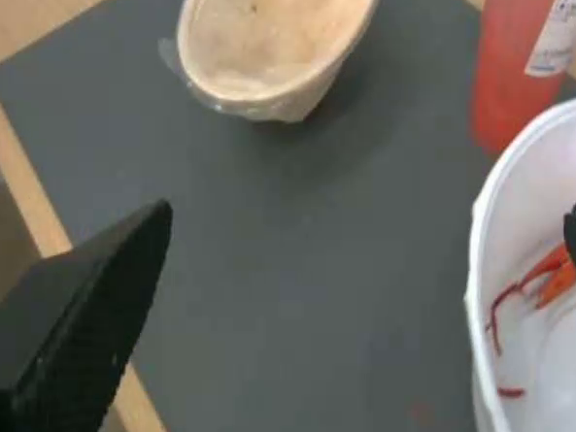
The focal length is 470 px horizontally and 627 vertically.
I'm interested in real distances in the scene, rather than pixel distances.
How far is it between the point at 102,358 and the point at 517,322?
0.920 ft

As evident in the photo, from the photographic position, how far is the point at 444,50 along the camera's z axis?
43.4 cm

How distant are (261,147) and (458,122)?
16.7 centimetres

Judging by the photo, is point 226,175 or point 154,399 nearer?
point 154,399

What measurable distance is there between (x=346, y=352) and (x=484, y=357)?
0.116 meters

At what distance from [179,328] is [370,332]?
0.128m

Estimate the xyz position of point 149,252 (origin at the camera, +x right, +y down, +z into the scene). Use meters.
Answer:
(-0.031, 0.006, 0.110)

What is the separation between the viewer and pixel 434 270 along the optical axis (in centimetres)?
32.8

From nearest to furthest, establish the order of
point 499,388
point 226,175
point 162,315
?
point 499,388 < point 162,315 < point 226,175

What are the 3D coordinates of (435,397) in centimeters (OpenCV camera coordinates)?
(9.2, 8.4, 28.7)

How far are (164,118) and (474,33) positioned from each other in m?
0.295

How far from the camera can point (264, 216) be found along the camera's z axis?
1.192 ft

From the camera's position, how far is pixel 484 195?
24.0cm

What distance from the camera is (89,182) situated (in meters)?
0.394

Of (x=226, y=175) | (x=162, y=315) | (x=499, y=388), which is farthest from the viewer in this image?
(x=226, y=175)

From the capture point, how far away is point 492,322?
0.986ft

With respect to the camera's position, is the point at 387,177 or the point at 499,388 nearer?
the point at 499,388

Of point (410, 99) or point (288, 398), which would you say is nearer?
point (288, 398)

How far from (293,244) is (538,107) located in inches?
7.61

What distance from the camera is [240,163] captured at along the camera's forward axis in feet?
1.279

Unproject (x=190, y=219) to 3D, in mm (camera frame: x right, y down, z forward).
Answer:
(-73, 2, 368)

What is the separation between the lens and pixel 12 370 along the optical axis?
0.242 ft

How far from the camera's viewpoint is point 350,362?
30.3 cm
